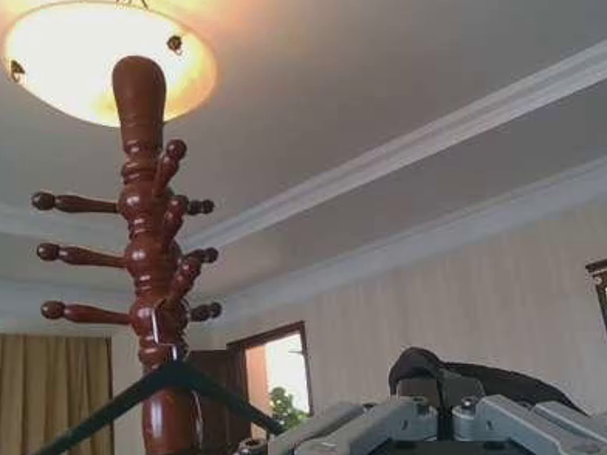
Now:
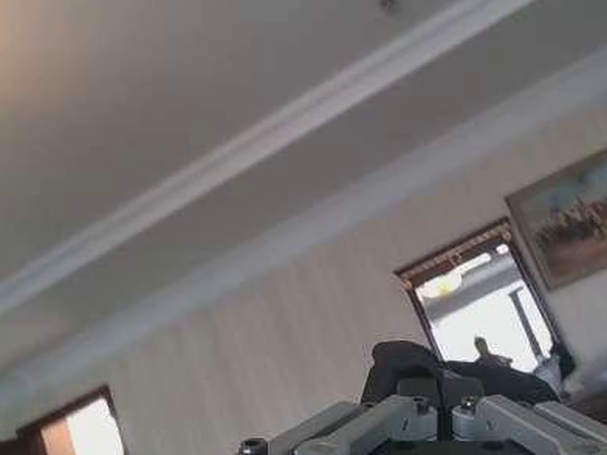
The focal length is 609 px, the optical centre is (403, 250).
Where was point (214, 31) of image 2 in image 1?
[457, 7]
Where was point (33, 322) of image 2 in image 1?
[256, 254]
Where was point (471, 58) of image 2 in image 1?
out of view
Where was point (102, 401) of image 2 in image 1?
[297, 336]
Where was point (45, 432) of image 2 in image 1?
[248, 352]
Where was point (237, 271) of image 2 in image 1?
[433, 240]
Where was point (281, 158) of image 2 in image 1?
[494, 136]
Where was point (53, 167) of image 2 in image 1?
[299, 119]
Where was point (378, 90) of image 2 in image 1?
[603, 79]
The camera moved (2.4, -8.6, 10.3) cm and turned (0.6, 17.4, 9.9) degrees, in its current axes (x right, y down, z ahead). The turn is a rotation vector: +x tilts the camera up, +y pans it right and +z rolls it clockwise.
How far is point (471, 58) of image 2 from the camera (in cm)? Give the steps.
In image 1: out of view, so can't triangulate
Estimated depth ~ 287.0 cm
